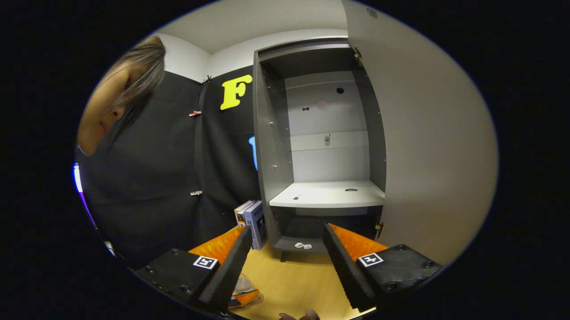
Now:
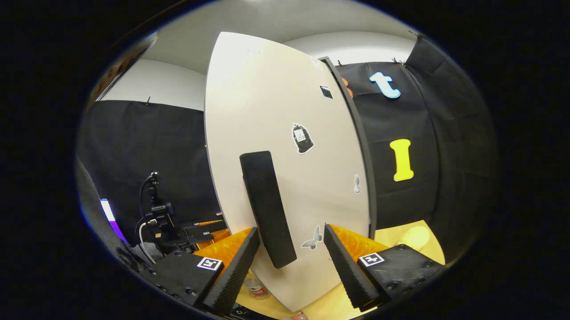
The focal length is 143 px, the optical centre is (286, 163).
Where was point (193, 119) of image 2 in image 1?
[183, 87]
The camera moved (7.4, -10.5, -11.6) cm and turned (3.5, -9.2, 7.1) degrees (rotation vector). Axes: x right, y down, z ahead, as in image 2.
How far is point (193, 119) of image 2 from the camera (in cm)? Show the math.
In image 1: (183, 87)
Lens distortion: too large to triangulate
Estimated depth ~ 109.4 cm
